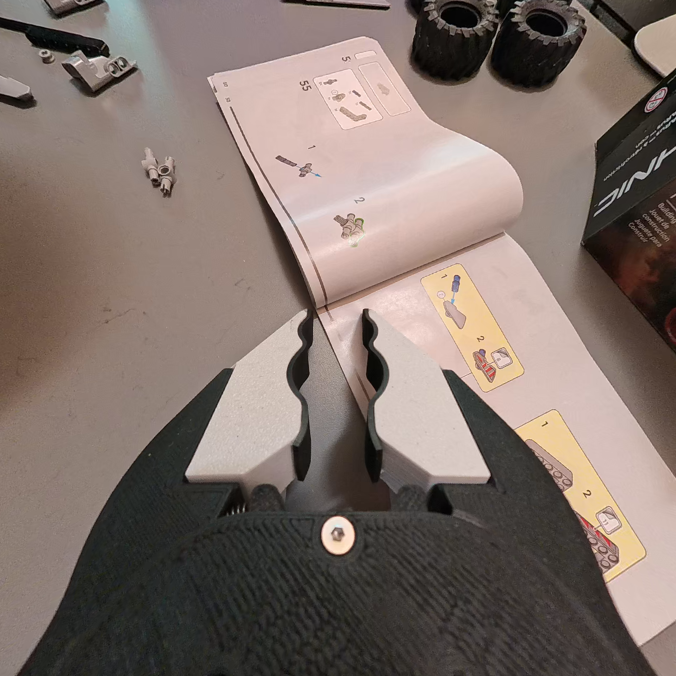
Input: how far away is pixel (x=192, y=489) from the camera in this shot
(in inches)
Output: 2.4 inches
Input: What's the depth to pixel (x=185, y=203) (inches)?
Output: 6.8 inches
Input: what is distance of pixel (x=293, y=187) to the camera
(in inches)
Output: 6.4 inches
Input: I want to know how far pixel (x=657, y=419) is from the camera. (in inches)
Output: 5.8 inches
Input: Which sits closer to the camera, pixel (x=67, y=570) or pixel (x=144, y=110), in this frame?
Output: pixel (x=67, y=570)
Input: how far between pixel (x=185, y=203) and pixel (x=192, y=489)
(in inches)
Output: 6.8 inches
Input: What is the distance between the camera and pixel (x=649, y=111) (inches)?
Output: 6.4 inches
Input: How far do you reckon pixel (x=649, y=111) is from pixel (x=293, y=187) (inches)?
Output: 8.3 inches
